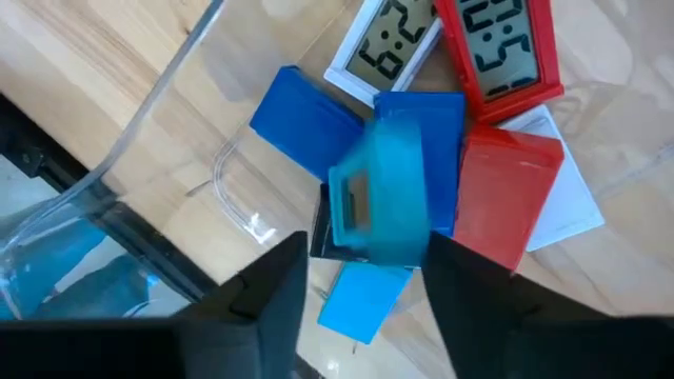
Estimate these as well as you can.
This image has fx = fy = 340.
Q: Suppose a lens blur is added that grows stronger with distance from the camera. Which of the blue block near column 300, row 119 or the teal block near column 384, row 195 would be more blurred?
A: the blue block
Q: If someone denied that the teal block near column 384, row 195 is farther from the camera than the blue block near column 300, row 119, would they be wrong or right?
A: right
